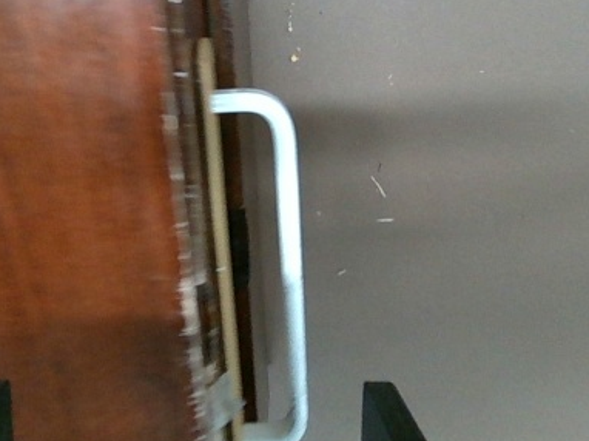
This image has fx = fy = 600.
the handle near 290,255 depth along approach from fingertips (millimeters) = 85
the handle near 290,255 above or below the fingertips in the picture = above
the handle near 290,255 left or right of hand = right
